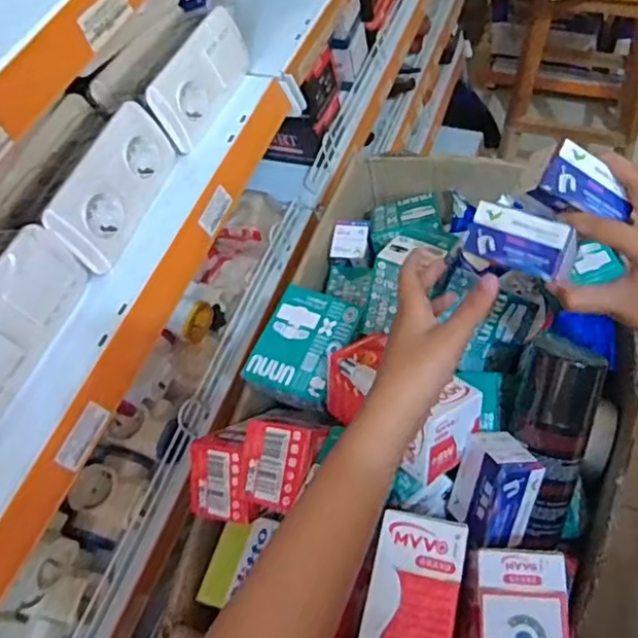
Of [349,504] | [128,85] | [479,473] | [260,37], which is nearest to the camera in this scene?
[349,504]

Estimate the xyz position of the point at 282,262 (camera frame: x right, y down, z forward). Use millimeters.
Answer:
(-46, -78, 846)

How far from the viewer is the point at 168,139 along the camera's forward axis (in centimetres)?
62.2

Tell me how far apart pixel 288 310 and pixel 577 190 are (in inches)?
11.81

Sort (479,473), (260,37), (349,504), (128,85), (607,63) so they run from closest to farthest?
(349,504) < (479,473) < (128,85) < (260,37) < (607,63)

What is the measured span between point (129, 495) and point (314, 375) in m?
0.24

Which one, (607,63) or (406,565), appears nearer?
(406,565)

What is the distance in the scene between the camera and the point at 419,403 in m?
0.39

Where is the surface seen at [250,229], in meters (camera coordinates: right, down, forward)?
(-0.082, -0.113, 0.783)

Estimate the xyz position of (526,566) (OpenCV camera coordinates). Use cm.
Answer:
(14.4, 16.8, 43.6)

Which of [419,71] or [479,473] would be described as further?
[419,71]

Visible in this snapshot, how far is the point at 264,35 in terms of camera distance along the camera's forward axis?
74.6cm

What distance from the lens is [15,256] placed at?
50.9 cm

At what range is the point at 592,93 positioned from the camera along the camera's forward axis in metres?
1.99

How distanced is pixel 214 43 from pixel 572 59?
1673 millimetres

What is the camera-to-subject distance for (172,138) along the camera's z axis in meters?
0.62

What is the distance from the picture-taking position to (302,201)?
0.89 metres

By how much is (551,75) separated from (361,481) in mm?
1994

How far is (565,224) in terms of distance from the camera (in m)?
0.41

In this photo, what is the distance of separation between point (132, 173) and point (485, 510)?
42.6 centimetres

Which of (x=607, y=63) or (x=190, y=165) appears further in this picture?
(x=607, y=63)

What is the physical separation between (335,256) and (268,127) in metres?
0.17

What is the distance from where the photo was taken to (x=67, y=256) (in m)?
0.55
